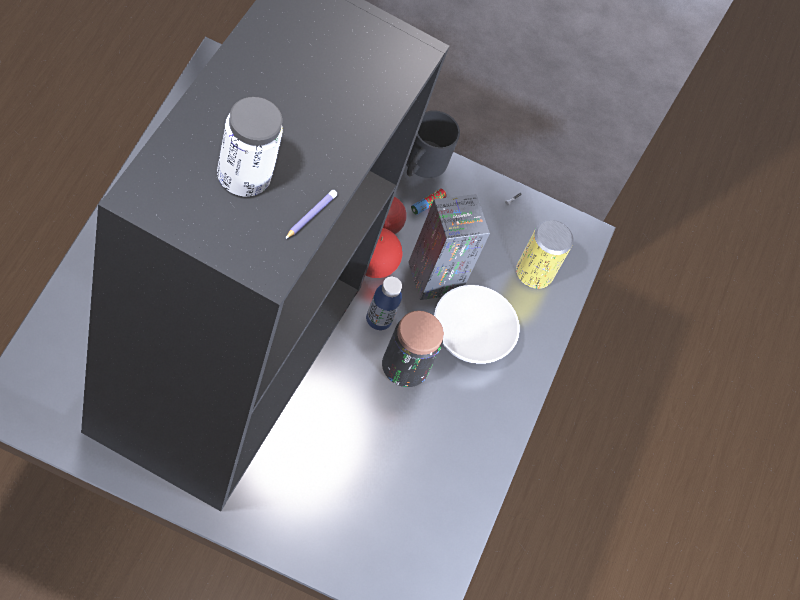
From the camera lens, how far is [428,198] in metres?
2.73

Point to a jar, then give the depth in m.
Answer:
[250, 146], 1.826 m

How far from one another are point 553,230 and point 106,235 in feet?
3.05

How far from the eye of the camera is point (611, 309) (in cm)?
368.8

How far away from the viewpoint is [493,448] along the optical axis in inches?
100.32

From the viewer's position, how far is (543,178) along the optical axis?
3.29 metres

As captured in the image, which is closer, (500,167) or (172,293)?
(172,293)

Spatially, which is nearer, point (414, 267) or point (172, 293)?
point (172, 293)

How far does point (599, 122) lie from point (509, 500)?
2.759 feet

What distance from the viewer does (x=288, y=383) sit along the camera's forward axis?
8.248 ft

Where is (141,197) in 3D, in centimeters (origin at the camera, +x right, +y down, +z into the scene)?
(-30.3, -12.0, 188.8)

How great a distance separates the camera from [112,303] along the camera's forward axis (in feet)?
6.71

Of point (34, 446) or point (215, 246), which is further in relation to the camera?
point (34, 446)

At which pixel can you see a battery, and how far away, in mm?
[427,201], 2730 mm

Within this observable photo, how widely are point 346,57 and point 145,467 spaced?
73.5 cm

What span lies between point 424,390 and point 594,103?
0.78 metres

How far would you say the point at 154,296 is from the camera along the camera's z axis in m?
1.98

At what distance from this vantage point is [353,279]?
2604 mm

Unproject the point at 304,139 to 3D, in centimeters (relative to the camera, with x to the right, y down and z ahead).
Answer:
(-11.7, -19.7, 197.4)
